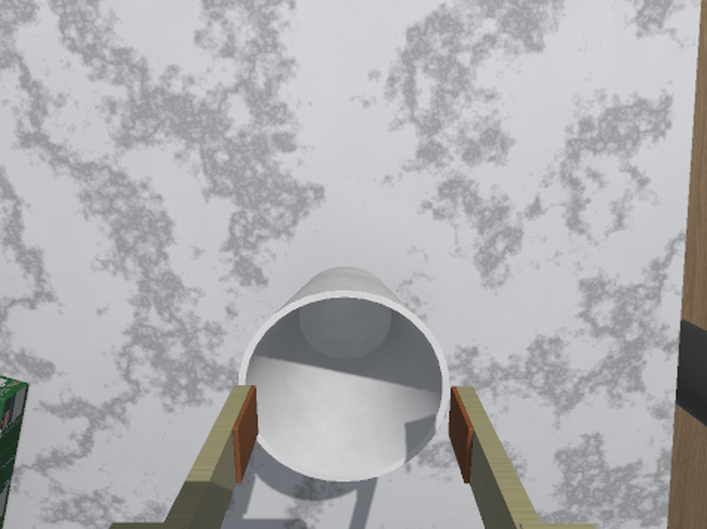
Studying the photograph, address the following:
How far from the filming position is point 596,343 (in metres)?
0.295

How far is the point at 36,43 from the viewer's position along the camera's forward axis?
0.816ft

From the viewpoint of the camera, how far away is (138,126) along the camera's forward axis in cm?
26.0

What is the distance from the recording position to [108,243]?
0.903 feet

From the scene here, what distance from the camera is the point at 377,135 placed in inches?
10.33

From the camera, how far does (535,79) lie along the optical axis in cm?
25.6

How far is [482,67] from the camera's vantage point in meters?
0.255

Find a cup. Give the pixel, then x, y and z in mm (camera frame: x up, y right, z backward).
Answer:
(346, 380), at (-70, -5, -271)

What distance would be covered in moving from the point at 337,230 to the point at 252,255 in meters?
0.054

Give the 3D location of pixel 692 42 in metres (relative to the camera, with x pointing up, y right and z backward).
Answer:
(0.124, 0.190, -0.253)

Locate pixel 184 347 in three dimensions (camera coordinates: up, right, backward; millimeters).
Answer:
(-54, -109, -292)

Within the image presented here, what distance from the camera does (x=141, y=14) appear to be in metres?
0.246
